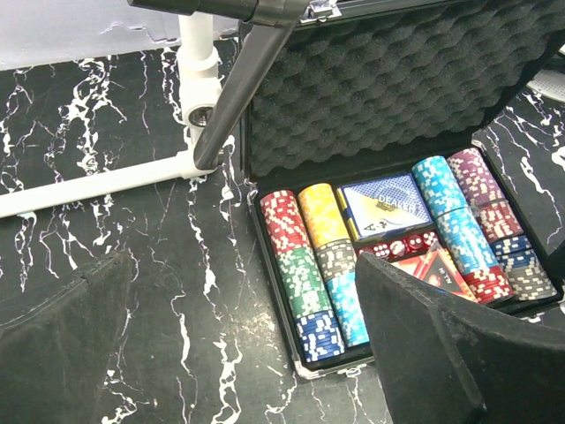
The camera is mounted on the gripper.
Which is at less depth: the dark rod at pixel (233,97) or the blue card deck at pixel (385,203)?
dark rod
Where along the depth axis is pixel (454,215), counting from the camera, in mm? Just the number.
431
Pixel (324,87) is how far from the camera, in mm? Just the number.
334
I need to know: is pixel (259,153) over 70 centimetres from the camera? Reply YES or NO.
NO
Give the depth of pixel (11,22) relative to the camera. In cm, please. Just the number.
46.4
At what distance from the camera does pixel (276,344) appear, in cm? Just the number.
40.1
